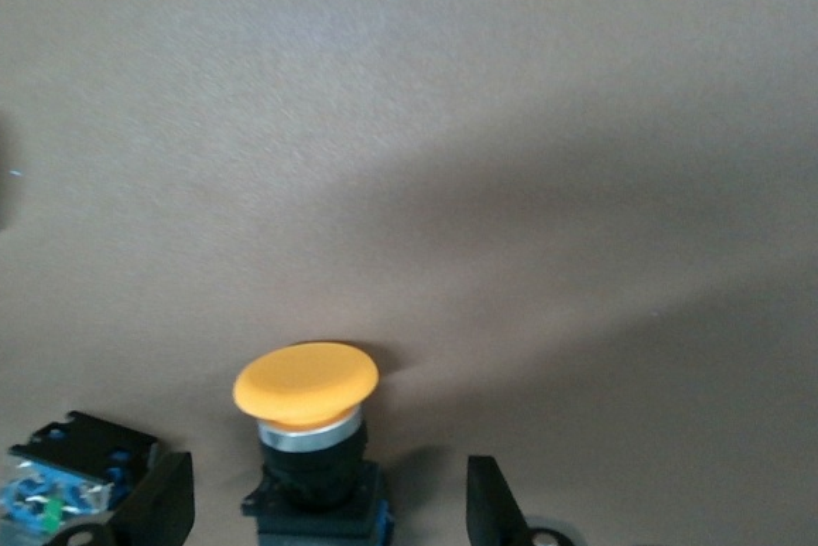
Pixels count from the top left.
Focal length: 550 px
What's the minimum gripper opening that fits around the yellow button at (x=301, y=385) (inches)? 1.5
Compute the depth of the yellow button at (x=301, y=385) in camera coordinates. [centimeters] 14.3
